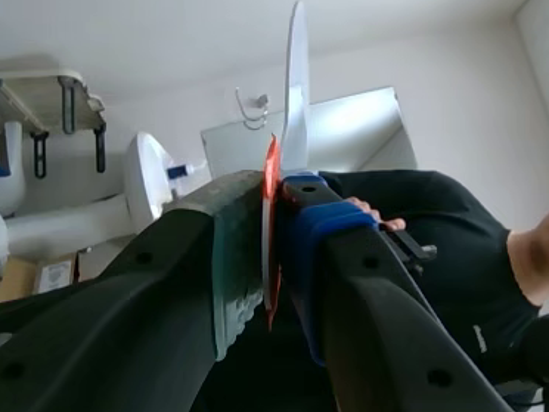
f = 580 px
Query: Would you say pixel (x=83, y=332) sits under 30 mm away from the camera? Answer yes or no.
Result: no
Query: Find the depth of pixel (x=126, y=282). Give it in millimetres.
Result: 84
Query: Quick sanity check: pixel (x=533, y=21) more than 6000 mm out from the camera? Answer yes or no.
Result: no
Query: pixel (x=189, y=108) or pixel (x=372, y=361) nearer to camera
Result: pixel (x=372, y=361)
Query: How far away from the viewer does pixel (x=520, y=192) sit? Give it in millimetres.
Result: 2609
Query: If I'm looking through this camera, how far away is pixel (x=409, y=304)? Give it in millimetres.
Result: 79
